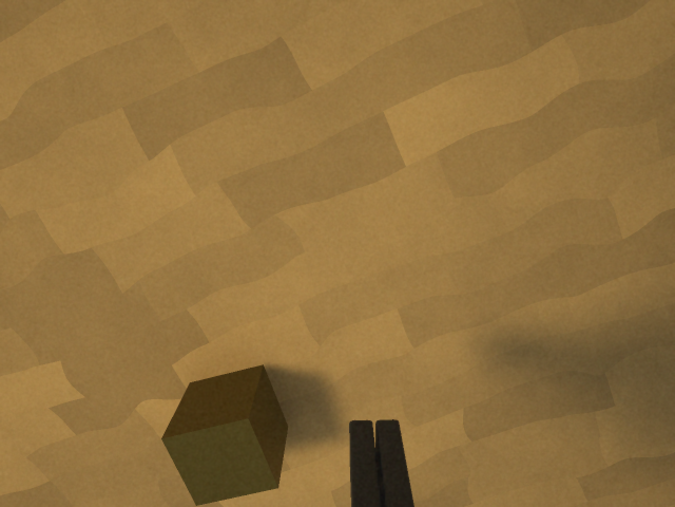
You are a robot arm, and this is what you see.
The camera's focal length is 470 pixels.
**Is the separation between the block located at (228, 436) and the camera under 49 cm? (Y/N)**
Y

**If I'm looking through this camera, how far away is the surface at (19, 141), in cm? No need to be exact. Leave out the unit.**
19

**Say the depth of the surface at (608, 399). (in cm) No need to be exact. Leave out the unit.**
23

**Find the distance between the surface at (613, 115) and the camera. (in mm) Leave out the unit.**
187

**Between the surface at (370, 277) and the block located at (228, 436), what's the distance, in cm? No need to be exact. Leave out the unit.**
9

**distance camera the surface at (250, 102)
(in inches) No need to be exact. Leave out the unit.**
7

